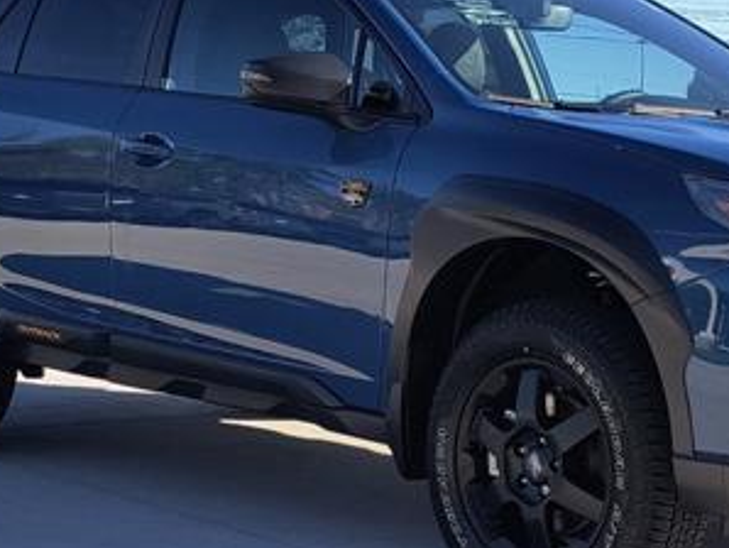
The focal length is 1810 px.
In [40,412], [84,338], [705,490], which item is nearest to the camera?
[705,490]

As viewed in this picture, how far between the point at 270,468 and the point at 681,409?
2966 mm

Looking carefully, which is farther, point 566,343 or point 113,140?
point 113,140

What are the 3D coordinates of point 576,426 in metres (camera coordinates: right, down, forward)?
(0.55, 0.40, 4.69)

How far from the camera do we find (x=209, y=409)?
8.44 metres

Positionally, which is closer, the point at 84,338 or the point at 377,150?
the point at 377,150

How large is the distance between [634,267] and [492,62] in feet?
3.89

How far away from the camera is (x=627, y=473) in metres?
4.51

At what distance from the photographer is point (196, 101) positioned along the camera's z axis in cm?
588

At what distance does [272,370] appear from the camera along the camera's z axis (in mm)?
5495

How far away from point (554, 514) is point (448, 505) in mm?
318

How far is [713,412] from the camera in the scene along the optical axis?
4.32 m

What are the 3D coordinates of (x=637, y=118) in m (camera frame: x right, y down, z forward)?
(0.77, -0.44, 5.08)

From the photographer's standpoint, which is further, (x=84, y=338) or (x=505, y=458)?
(x=84, y=338)

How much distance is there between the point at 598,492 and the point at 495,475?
1.13ft

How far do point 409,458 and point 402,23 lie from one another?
4.23ft

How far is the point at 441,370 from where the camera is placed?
517cm

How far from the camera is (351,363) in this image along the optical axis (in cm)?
528

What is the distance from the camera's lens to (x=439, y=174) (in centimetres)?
502

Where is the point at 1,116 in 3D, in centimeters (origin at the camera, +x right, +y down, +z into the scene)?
(-130, -57, 666)

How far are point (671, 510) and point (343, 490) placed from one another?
7.65 ft

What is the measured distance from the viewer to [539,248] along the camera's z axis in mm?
4904

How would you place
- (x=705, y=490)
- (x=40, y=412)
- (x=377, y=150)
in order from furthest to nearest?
(x=40, y=412)
(x=377, y=150)
(x=705, y=490)
